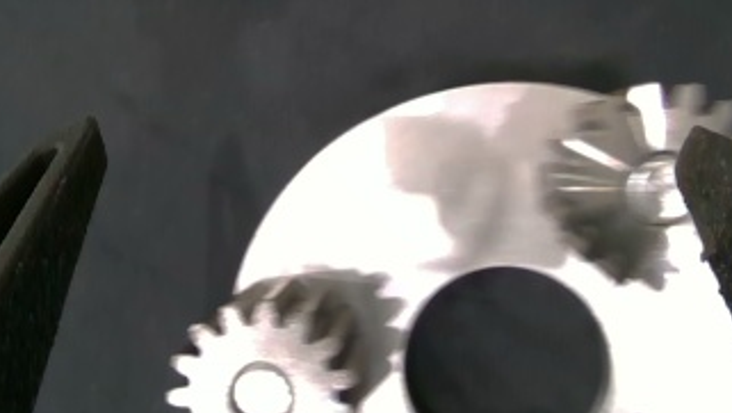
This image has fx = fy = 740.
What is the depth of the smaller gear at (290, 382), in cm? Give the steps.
Real size: about 3.7 cm
Edges: (188, 382), (356, 382)
Apparent size = 356 - 188 = 168 px
Depth = focal length * real size / apparent size = 740 * 3.7 / 168 = 16.3 cm
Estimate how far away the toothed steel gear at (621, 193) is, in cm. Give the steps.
Real size: about 4.1 cm
Edges: (592, 258), (665, 96)
Apparent size = sqrt((665 - 592)^2 + (258 - 96)^2) = 178 px
Depth = focal length * real size / apparent size = 740 * 4.1 / 178 = 17.0 cm
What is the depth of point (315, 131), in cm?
18.9
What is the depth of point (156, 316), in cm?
19.8
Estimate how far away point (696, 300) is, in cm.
17.2
